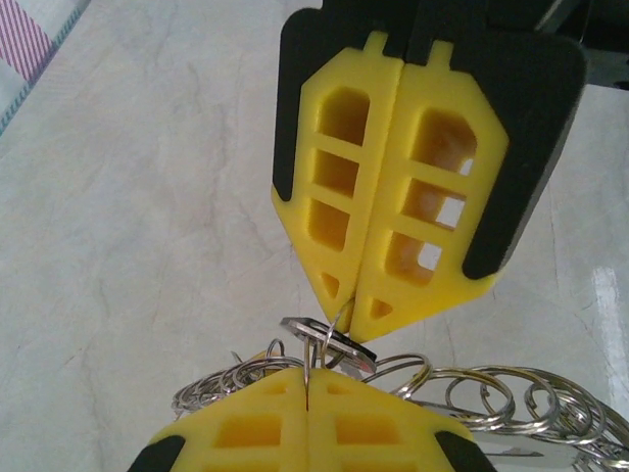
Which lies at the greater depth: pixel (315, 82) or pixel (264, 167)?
Pixel (264, 167)
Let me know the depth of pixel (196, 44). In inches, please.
19.5 inches
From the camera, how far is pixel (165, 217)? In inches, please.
14.4 inches
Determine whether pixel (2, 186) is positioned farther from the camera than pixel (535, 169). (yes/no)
Yes
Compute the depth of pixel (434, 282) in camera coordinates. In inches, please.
3.0 inches
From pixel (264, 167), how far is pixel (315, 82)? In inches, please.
11.7 inches
